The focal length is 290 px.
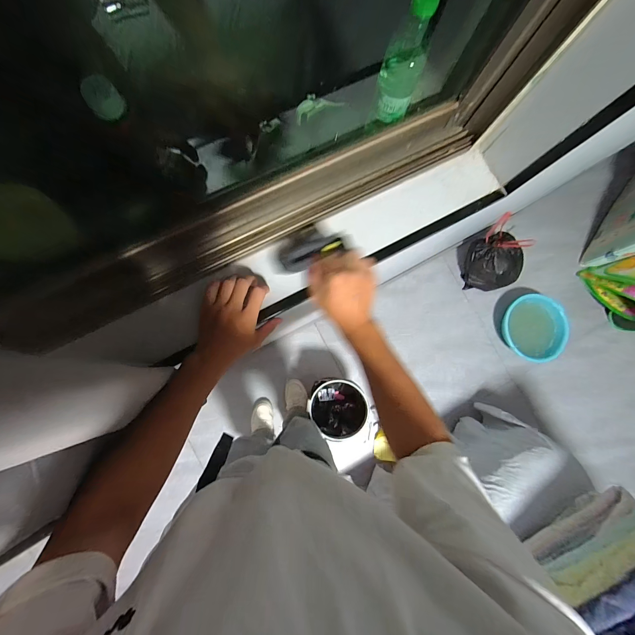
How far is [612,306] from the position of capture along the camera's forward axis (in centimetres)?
172.8

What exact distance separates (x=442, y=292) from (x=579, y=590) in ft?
4.00

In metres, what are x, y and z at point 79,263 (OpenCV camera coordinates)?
(-0.338, -0.076, 0.412)

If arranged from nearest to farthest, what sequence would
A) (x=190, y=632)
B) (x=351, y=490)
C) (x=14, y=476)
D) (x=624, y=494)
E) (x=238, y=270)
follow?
(x=190, y=632) < (x=14, y=476) < (x=351, y=490) < (x=238, y=270) < (x=624, y=494)

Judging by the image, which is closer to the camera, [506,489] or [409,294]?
[506,489]

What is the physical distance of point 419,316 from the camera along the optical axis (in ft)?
5.34

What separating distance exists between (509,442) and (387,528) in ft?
4.00

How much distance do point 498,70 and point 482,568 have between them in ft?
2.09

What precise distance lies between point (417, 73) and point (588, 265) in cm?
202.9

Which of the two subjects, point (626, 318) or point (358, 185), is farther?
point (626, 318)

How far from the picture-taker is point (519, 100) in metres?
0.46

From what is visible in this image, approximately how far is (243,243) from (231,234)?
0.080 feet

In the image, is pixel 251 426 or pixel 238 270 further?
pixel 251 426

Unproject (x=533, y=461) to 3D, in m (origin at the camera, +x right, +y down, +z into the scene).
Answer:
(0.820, 0.548, 1.080)

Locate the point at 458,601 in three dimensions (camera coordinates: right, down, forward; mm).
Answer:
(92, 185, 183)

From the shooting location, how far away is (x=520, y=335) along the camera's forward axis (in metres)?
1.60

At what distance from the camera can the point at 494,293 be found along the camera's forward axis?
5.403 ft

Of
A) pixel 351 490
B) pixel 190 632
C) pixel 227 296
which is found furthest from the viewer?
pixel 227 296

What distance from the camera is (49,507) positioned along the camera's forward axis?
0.868 ft

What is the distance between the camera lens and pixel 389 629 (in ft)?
0.57

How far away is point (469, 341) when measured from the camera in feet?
5.20

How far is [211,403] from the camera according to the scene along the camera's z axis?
1.43 m

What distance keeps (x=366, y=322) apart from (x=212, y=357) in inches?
9.22
